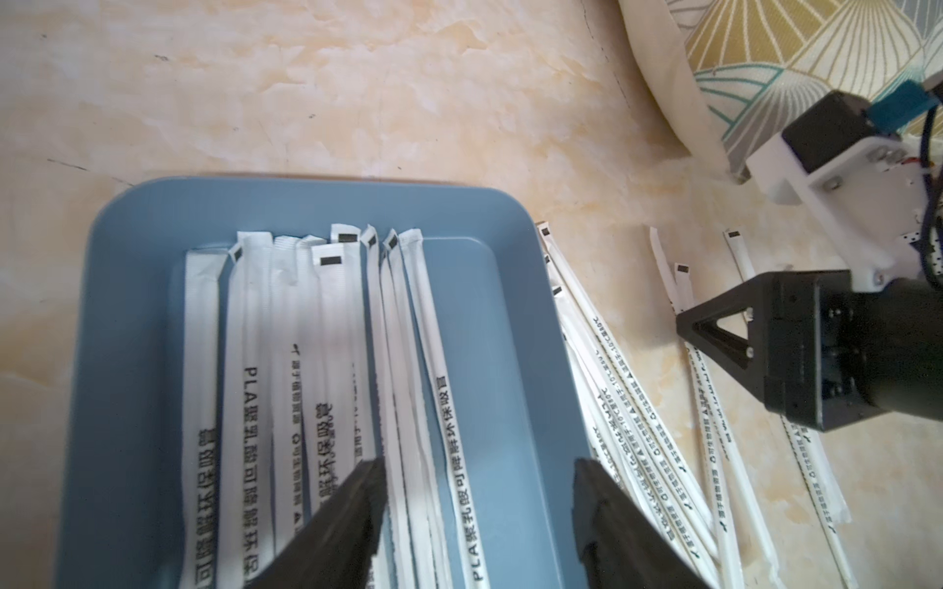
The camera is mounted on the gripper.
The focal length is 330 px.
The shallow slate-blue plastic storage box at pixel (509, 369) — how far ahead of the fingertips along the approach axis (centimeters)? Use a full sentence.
In the pointing direction, the distance still to close between the jaws and the shallow slate-blue plastic storage box at pixel (509, 369) is 9.1 centimeters.
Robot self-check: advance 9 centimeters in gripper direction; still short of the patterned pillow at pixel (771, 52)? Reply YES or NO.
YES.
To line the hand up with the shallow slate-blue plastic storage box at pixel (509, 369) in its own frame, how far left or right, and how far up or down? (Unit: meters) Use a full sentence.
To center the shallow slate-blue plastic storage box at pixel (509, 369) on the tool axis, the gripper moves 0.020 meters right and 0.038 meters down.
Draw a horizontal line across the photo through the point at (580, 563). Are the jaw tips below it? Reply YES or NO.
NO.
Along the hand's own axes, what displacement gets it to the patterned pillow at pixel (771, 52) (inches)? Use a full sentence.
In gripper coordinates, the offset from the fingertips to the patterned pillow at pixel (771, 52) is 7.1 inches right, 4.7 inches up and 6.9 inches forward.
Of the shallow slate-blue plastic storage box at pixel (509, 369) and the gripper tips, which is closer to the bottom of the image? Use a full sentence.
The gripper tips are closer to the bottom edge than the shallow slate-blue plastic storage box at pixel (509, 369).
